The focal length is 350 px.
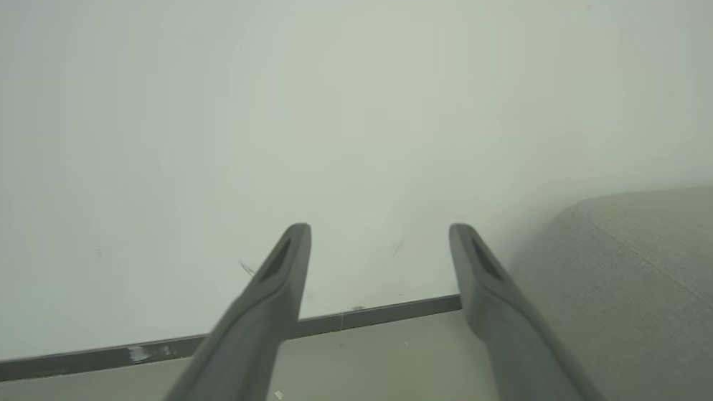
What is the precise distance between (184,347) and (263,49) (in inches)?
20.01

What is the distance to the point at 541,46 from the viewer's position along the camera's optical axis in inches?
18.34

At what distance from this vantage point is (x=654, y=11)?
467 mm

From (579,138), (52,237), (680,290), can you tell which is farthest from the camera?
(579,138)

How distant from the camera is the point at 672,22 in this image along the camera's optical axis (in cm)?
48.3

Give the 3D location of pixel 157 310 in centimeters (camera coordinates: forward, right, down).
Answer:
(56.8, -31.1, 17.2)

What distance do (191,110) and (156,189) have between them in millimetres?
120

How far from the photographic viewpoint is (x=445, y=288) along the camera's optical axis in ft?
2.27

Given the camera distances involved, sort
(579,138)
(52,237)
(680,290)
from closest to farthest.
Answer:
(680,290) → (52,237) → (579,138)

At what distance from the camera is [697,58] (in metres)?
0.53

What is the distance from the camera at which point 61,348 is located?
0.57m

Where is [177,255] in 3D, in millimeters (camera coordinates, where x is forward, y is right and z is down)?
(524, -258, 79)

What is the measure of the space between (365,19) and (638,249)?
44.8cm

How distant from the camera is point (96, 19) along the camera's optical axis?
0.36m

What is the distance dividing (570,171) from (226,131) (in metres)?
0.58

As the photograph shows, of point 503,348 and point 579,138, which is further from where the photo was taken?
point 579,138

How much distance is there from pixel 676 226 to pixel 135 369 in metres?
0.84

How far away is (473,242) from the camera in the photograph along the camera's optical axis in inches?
3.55

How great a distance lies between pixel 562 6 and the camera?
0.44 meters

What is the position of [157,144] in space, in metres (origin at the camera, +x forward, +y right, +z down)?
(0.437, -0.243, -0.069)

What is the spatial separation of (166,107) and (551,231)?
22.35 inches

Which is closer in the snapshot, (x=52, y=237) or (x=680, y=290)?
(x=680, y=290)

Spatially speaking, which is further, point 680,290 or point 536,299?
point 536,299
